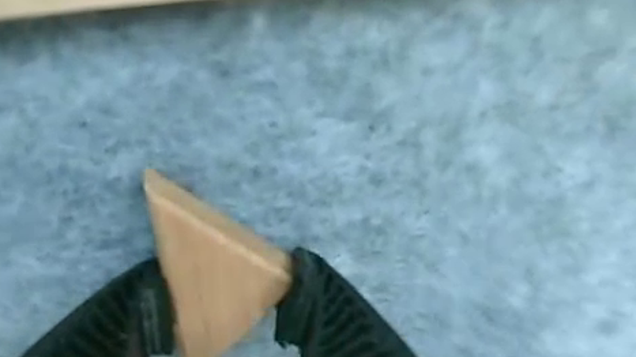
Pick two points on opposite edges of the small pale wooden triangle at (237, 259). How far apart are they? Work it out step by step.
Actual size ≈ 2.2 cm
Endpoints: (164, 276), (281, 250)
Apparent size = sqrt((281 - 164)^2 + (276 - 250)^2) = 120 px
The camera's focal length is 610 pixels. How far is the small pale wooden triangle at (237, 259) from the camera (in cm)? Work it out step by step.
Depth = focal length * actual size / apparent size = 610 * 2.2 / 120 = 11.2 cm
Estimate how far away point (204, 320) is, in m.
0.111
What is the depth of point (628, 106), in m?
0.113
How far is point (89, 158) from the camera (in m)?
0.101
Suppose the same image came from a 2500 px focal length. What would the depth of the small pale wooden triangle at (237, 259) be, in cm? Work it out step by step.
Depth = focal length * actual size / apparent size = 2500 * 2.2 / 120 = 45.8 cm
